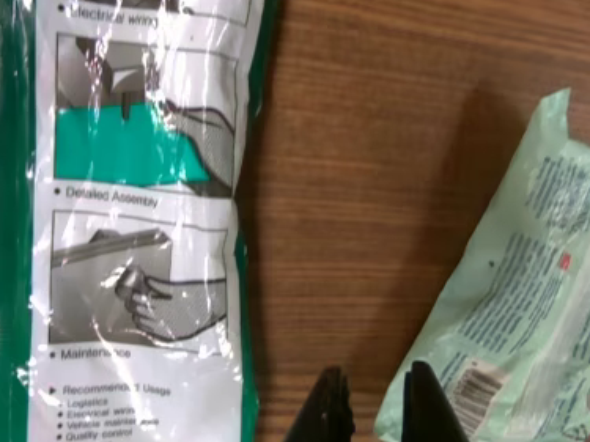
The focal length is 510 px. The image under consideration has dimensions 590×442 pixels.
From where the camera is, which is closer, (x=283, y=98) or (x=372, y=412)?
(x=283, y=98)

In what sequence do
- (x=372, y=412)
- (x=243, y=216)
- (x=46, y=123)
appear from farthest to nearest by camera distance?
(x=372, y=412)
(x=243, y=216)
(x=46, y=123)

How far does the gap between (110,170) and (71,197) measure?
13 mm

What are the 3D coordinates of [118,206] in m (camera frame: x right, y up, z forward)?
(-0.048, 0.004, 0.152)

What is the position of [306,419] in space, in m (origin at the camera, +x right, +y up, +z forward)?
(0.002, -0.028, 0.074)

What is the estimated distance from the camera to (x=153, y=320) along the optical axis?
6.18 inches

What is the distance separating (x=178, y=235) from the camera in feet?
0.492

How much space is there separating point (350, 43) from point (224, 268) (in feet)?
0.262

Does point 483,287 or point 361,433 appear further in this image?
point 361,433

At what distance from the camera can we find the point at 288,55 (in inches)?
6.28

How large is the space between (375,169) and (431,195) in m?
0.023

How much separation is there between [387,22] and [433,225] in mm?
70

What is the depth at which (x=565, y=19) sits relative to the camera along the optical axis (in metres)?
0.168

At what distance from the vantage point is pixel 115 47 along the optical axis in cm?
14.3

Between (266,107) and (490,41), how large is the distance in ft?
0.261

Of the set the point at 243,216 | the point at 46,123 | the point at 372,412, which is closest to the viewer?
the point at 46,123

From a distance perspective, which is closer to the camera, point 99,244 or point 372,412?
point 99,244

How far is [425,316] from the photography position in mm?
183

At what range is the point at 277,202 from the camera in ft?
0.552

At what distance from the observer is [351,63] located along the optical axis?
16.2 centimetres

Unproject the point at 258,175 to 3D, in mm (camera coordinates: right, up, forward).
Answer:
(-11, 14, 166)

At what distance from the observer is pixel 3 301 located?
0.505ft

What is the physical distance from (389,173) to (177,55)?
0.075 meters
